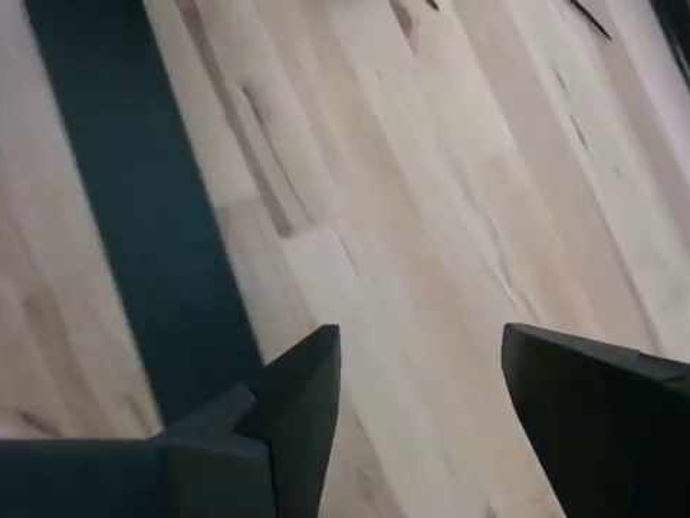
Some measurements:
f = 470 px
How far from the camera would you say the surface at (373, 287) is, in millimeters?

286 millimeters

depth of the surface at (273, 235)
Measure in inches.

11.0 inches

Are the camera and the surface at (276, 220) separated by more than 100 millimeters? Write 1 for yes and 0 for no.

1

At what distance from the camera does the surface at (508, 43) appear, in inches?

12.9 inches

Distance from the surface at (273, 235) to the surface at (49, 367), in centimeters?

13.4 centimeters

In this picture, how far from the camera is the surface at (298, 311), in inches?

10.8 inches

